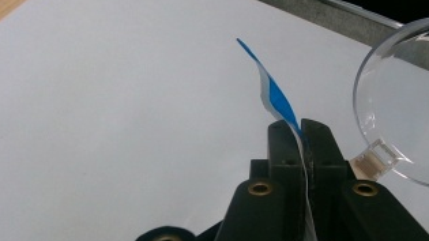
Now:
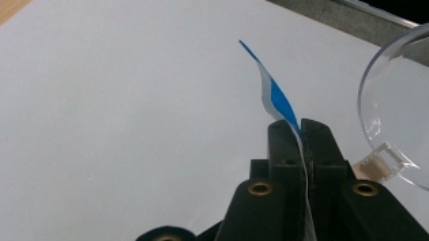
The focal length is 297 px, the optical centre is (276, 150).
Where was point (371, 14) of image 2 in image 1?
[364, 17]
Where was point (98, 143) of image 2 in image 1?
[95, 143]
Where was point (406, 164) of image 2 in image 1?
[400, 158]
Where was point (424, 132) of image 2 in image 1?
[418, 131]
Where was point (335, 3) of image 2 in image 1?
[329, 6]
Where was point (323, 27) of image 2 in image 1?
[318, 29]
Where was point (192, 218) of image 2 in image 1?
[189, 217]
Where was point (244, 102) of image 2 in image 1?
[240, 102]
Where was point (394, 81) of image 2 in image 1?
[388, 81]
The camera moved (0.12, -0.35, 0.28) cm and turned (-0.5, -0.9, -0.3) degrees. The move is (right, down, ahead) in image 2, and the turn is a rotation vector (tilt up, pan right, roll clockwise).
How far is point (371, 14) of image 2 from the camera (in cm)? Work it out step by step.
Same point in image 1: (364, 17)
Lens distortion: small
Corrected for the turn = (364, 17) rotated by (0.5, 0.9, 0.3) degrees = (370, 14)
Parallax in x = 370 - 371 = -1 px, too small to triangulate
Estimated depth ≈ 118.1 cm
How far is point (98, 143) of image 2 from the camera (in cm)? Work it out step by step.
Same point in image 1: (95, 143)
Lens distortion: small
Corrected for the turn = (95, 143) rotated by (0.5, 0.9, 0.3) degrees = (101, 140)
Parallax in x = 101 - 98 = 3 px, too small to triangulate
Estimated depth ≈ 24.6 cm
